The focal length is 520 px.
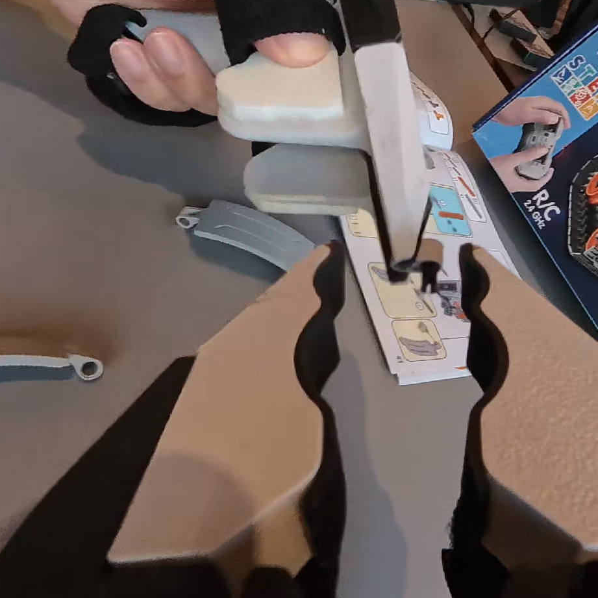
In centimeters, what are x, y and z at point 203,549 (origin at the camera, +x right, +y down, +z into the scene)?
(-1.0, 3.0, 6.8)

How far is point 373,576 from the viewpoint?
18.8 cm

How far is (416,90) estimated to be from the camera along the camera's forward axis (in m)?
0.389

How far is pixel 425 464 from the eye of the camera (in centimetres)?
22.1

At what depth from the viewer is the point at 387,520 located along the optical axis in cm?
20.1

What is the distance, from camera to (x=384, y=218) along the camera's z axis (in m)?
0.165

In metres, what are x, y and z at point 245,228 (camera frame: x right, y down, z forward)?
(-0.021, -0.032, 0.248)

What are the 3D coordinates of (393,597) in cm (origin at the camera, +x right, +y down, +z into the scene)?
(3.6, 10.7, 18.5)

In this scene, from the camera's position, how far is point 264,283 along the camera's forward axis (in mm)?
252

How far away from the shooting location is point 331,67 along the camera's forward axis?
164 mm

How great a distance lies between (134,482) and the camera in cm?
7.8

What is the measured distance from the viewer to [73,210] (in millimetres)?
241
